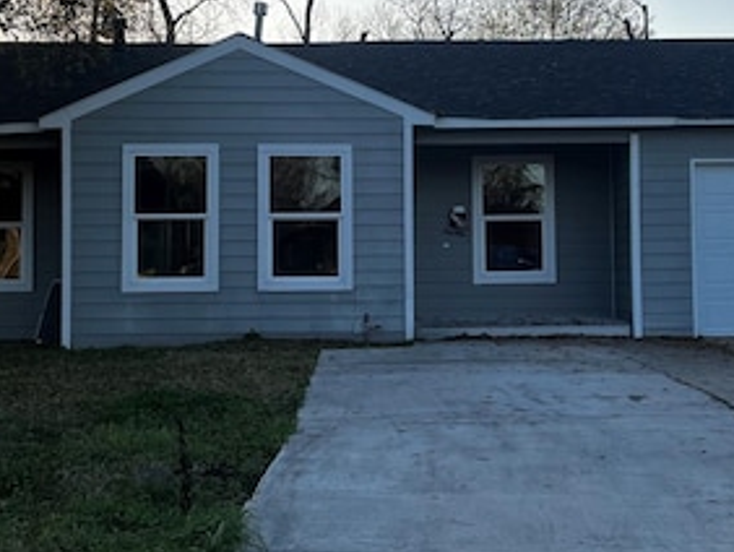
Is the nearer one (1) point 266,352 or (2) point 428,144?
(1) point 266,352

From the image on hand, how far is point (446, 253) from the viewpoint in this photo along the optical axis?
52.2 feet

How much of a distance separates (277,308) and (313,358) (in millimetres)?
1702

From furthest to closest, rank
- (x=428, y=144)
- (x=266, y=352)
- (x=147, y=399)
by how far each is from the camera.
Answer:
(x=428, y=144), (x=266, y=352), (x=147, y=399)

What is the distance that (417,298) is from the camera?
15.8 m

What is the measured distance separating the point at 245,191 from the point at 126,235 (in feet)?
4.77

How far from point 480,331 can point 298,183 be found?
2.92 m

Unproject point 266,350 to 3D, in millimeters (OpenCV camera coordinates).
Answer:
(-1072, 794, 13132)

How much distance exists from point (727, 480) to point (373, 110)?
8.04 meters

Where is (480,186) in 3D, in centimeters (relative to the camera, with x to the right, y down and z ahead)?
(151, -120, 1587)

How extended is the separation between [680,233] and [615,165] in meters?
1.46

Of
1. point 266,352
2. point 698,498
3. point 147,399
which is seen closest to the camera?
point 698,498

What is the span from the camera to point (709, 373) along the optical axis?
36.6 ft

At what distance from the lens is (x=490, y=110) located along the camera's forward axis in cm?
1460

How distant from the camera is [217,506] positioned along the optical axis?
6.06 m

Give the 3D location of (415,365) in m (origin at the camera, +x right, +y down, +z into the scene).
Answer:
(0.49, 0.88, 11.91)

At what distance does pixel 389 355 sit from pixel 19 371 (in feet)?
12.2

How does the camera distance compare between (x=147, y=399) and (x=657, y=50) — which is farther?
(x=657, y=50)

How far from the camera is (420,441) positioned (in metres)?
7.96

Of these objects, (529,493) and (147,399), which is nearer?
(529,493)

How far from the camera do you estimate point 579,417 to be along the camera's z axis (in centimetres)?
874

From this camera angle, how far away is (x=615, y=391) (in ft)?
32.6

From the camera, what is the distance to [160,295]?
14.0 m
